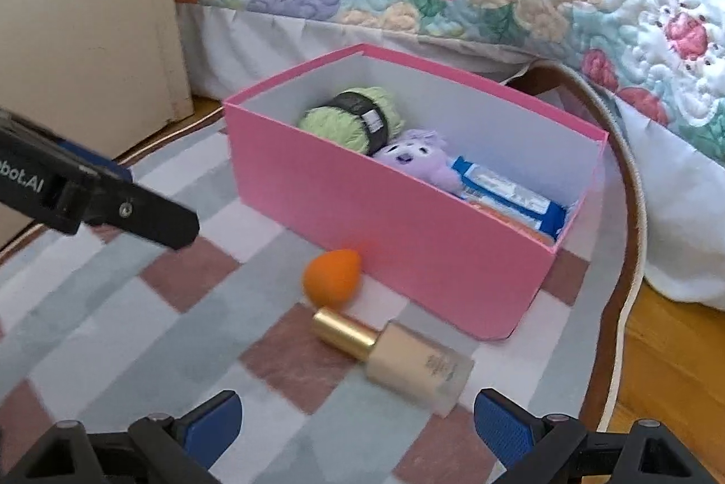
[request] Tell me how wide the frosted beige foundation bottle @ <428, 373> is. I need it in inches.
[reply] 1.6
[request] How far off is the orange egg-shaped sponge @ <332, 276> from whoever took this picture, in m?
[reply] 0.297
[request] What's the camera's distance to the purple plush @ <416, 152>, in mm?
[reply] 379
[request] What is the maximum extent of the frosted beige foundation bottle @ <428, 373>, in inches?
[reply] 4.2
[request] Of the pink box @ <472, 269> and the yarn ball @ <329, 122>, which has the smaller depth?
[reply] pink box
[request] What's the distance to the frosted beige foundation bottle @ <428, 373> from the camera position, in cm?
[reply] 25.3
